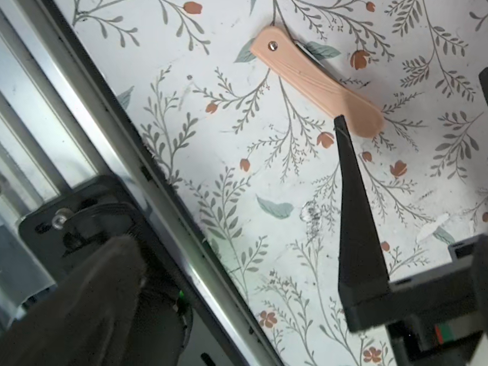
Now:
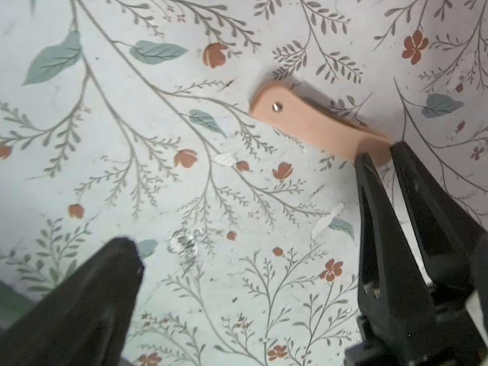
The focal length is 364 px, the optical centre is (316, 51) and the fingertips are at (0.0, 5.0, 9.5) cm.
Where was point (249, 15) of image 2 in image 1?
[388, 32]
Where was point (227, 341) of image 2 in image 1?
[331, 324]
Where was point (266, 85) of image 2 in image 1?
[394, 90]
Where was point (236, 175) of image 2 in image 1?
[361, 164]
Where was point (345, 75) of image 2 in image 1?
[460, 92]
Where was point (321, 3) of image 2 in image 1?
[445, 28]
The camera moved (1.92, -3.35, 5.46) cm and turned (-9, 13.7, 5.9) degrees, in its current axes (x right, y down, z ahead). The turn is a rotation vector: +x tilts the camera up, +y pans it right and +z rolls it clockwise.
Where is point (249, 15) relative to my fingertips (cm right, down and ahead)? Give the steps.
Same point in image 1: (388, 32)
Lens distortion: small
With the camera's turn undone = (388, 32) rotated by (9, -13.7, -5.9) degrees = (295, -29)
Disparity in x = 295 − 249 = 46 px
Pixels from centre = 295 − 316 = -21 px
Depth = (focal length × move right − pixels from centre × move ahead) / disparity = (364 × 1.92 − (-21) × 5.46) / 46 = (698.88 − (-114.66)) / 46 = 813.54 / 46 = 17.7 cm
Right of the camera ≈ -3.2 cm
Down from the camera ≈ -1.6 cm
From the fingertips = (right, down, depth) − fingertips = (-3.2, -1.6, 17.7) − (0.0, 5.0, 9.5) = (-3.2, -6.6, 8.2) cm
Between the fingers? no
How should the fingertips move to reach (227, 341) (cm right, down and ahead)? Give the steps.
Same point in image 1: (331, 324)
Lens distortion: small
With the camera's turn undone = (331, 324) rotated by (9, -13.7, -5.9) degrees = (269, 247)
Disparity in y = 247 − 341 = -94 px
Pixels from centre = 247 − 51 = 196 px
Depth = (focal length × move down − pixels from centre × move ahead) / disparity = (364 × (-3.35) − 196 × 5.46) / (-94) = (-1219.4 − 1070.16) / (-94) = -2289.56 / (-94) = 24.4 cm
Right of the camera ≈ -5.9 cm
Down from the camera ≈ 18.2 cm
From the fingertips = (right, down, depth) − fingertips = (-5.9, 18.2, 24.4) − (0.0, 5.0, 9.5) = (-5.9, 13.2, 14.9) cm
Between the fingers? no
